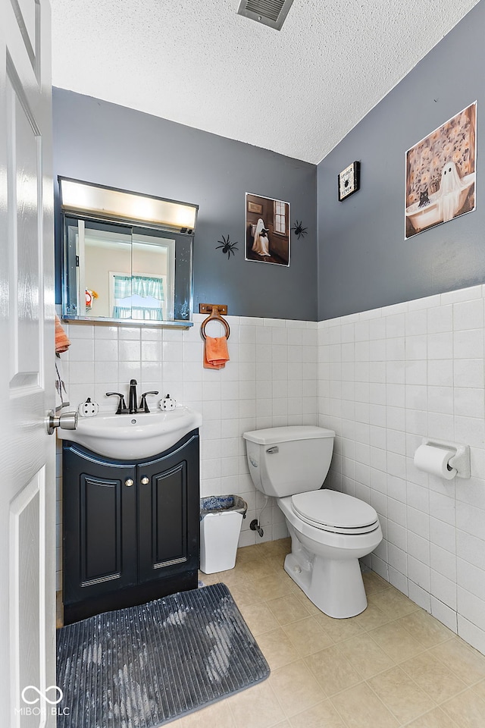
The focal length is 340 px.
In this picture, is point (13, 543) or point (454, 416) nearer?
point (13, 543)

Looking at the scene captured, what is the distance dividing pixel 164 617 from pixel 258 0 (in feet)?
8.32

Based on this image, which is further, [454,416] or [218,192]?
[218,192]

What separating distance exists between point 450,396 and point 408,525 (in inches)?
26.0

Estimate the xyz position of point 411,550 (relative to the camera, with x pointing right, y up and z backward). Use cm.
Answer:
(79, -87, -161)

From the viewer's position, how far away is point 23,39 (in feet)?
2.00

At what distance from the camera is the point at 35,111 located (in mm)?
669

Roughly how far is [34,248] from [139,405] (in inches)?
48.3

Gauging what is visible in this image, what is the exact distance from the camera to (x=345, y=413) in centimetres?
204

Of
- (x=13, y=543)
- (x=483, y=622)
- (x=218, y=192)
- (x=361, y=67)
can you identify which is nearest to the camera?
(x=13, y=543)

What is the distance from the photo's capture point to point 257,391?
2.12 m

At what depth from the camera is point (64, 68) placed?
1.62m

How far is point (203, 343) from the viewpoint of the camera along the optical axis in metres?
1.99

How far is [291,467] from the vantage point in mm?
1914

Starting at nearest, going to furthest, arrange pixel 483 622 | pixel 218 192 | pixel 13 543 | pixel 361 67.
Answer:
pixel 13 543 < pixel 483 622 < pixel 361 67 < pixel 218 192

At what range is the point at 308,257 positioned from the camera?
2.34 m

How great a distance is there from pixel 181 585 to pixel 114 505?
1.79ft

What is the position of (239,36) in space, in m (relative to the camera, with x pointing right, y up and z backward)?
(-0.01, 1.40, -1.47)

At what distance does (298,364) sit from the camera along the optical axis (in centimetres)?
226

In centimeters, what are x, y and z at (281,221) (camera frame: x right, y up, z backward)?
(25, 93, -224)

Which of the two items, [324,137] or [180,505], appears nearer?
[180,505]

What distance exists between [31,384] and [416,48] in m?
2.06

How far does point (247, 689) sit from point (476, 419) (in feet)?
4.20
